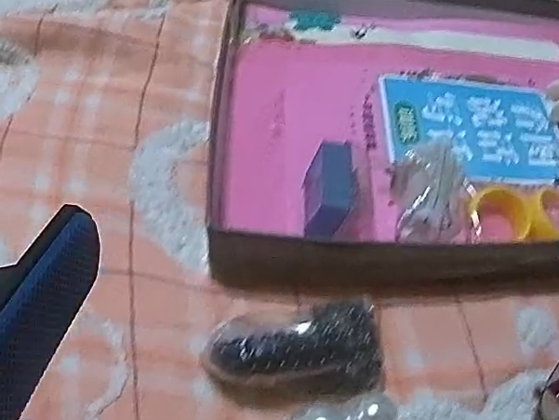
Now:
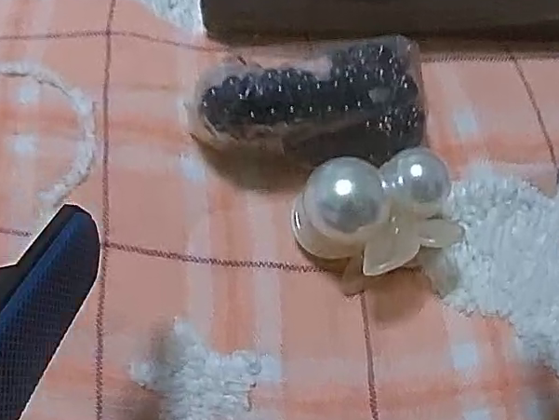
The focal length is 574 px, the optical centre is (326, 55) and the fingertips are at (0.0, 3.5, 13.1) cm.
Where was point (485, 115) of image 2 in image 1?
[430, 352]
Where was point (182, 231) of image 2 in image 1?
out of view
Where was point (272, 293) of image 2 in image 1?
out of view
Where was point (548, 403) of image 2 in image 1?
out of view
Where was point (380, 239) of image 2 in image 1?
out of view
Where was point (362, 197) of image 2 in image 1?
out of view
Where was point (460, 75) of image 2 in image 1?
[413, 319]
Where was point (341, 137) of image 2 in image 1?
[318, 377]
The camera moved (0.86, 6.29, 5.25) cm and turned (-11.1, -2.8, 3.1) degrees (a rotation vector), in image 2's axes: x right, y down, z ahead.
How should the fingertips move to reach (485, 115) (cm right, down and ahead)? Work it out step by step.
Match in image 1: (430, 352)
Lens distortion: too large to triangulate
Depth by eye ≈ 19.9 cm
Right of the camera ≈ 5.7 cm
Down from the camera ≈ 2.1 cm
From the fingertips = (right, down, depth) − fingertips = (5.7, 2.1, 19.9) − (0.0, 3.5, 13.1) = (5.7, -1.4, 6.8) cm
If I closed now, would that point be between the fingertips? no
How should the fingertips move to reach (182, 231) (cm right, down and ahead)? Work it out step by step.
Match in image 1: out of view, so can't triangulate
Depth by eye ≈ 16.1 cm
Right of the camera ≈ -4.3 cm
Down from the camera ≈ 5.2 cm
From the fingertips = (right, down, depth) − fingertips = (-4.3, 5.2, 16.1) − (0.0, 3.5, 13.1) = (-4.3, 1.7, 3.0) cm
If I closed now, would that point be between the fingertips? no
